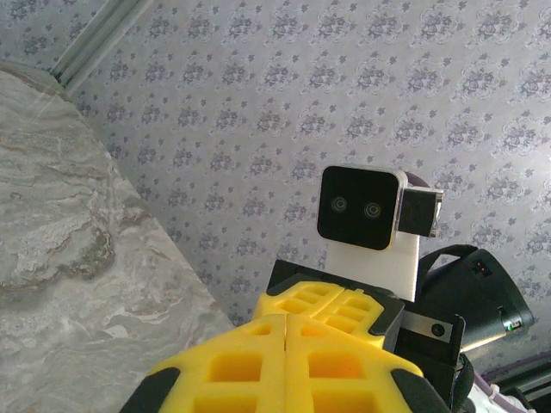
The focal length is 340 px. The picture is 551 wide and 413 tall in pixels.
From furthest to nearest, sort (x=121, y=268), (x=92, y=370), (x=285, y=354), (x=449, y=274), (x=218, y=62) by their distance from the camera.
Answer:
(x=218, y=62)
(x=121, y=268)
(x=92, y=370)
(x=449, y=274)
(x=285, y=354)

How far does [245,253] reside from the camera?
0.696 m

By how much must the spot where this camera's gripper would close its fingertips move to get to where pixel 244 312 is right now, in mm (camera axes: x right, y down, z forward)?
(-63, 190, 621)

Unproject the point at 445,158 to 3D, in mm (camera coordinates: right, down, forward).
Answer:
(300, -83, 586)

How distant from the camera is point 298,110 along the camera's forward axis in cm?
63.1

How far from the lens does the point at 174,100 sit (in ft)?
2.263

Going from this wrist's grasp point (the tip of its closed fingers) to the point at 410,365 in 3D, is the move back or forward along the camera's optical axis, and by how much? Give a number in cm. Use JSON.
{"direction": "back", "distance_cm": 2.9}

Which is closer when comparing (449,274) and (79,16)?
(449,274)

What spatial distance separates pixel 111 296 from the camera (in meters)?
0.493

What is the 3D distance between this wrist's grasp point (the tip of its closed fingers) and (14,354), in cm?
40.0

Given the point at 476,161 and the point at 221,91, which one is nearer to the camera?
the point at 476,161

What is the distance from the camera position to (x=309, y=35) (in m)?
0.605

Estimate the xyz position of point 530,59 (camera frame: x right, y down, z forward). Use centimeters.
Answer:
(41.5, -23.7, 54.0)

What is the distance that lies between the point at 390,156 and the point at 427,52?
0.596 ft

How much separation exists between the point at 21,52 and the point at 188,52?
308 millimetres

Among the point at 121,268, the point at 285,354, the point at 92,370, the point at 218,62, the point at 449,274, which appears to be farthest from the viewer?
the point at 218,62

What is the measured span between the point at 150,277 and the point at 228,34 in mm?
470

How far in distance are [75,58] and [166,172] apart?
30.9 cm

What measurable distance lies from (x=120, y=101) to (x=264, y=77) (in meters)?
0.327

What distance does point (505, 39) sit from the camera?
1.781ft

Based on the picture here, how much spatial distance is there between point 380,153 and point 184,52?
43.0cm

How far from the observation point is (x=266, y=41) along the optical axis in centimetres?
62.3

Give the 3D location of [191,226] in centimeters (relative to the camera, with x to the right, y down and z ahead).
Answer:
(-17.4, 4.3, 71.7)

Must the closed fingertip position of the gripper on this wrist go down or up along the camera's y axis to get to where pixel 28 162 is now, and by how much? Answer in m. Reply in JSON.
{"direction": "up", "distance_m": 0.103}

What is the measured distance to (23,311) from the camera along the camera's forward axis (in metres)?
0.386

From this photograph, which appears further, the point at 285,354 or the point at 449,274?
the point at 449,274

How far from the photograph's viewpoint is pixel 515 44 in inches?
21.30
